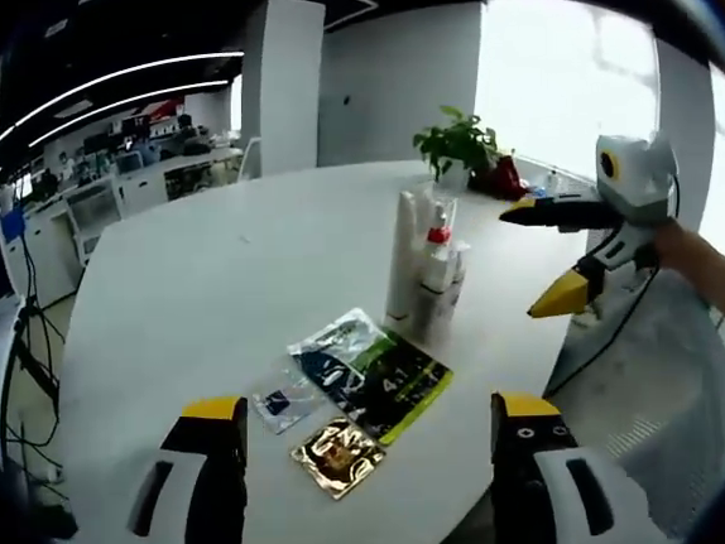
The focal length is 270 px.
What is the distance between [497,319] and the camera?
1.179 feet

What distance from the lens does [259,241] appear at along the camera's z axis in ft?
1.773

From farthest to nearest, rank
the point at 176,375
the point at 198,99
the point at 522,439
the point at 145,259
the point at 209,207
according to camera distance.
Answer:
the point at 198,99
the point at 209,207
the point at 145,259
the point at 176,375
the point at 522,439

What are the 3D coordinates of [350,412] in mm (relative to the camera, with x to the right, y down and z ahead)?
(-12, 137, 237)

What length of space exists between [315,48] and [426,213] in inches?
123.85

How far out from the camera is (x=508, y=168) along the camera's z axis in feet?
3.137

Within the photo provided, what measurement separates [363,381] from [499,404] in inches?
7.72

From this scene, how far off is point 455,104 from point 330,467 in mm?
2842

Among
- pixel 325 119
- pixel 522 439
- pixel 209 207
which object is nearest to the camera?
pixel 522 439

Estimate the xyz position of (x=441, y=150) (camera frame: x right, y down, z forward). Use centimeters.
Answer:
(31.9, -49.5, 97.8)

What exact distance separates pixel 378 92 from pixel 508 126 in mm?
1574

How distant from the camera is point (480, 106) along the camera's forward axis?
1995 mm

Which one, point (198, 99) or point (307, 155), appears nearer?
point (307, 155)

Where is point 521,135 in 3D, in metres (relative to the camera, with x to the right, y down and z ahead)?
(1.408, -1.230, 1.859)

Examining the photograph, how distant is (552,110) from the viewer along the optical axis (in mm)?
1536

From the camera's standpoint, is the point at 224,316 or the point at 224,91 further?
the point at 224,91

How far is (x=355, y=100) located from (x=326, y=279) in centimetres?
327.7

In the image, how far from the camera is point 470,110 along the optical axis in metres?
2.083

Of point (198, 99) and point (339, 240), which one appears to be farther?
point (198, 99)

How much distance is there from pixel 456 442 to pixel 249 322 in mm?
293

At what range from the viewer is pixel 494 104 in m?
1.891

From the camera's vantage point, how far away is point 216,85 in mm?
4190

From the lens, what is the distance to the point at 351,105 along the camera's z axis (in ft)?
9.676
